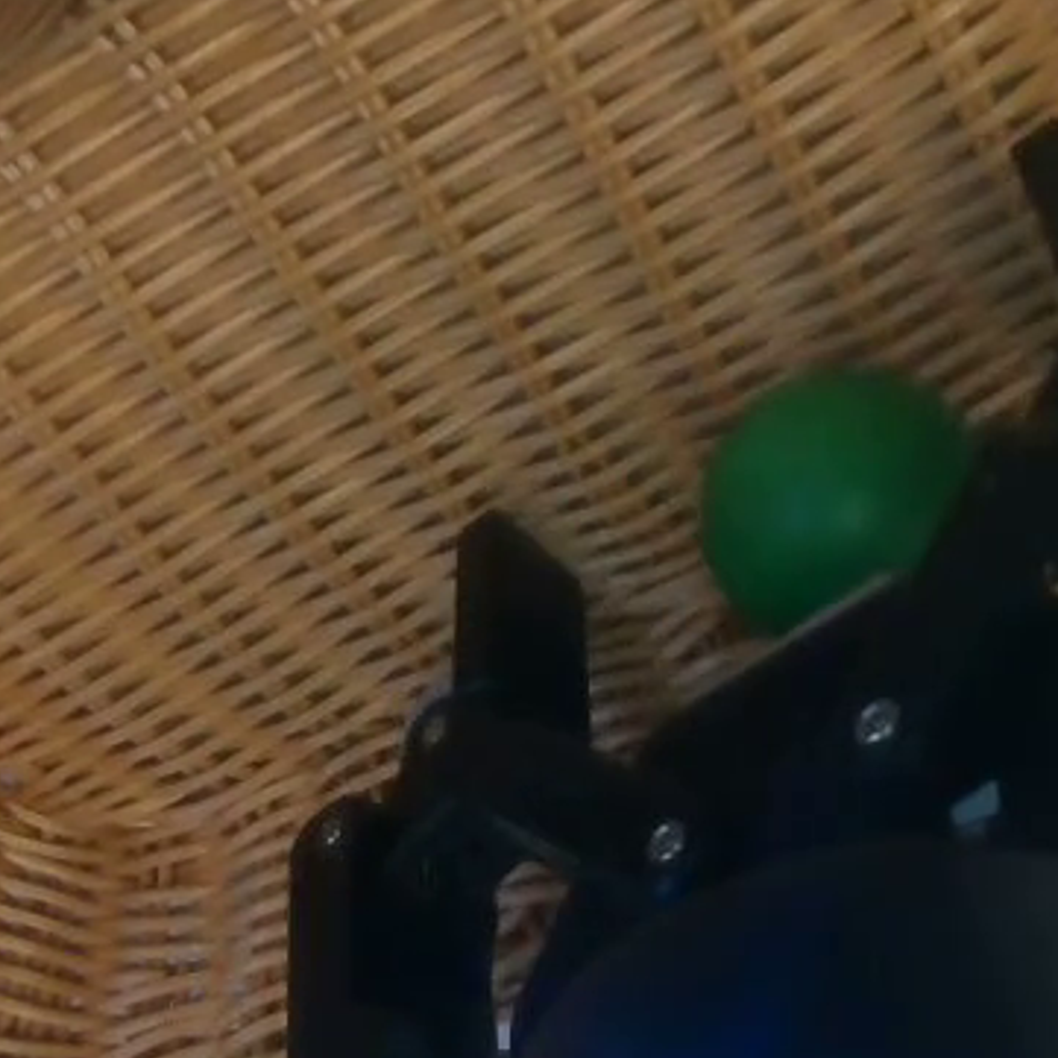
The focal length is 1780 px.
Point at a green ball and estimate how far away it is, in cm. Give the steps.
Position in the image: (827, 493)
Opposite edges: (703, 548), (956, 418)
Apparent size = sqrt((956 - 703)**2 + (548 - 418)**2) = 284 px
True size ~ 4.2 cm
Distance from the camera = focal length * true size / apparent size = 1780 * 4.2 / 284 = 26.3 cm
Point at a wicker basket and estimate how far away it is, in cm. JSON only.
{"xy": [124, 250], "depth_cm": 27.4}
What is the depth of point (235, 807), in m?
0.334
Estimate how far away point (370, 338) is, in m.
0.281
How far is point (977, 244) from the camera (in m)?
0.264
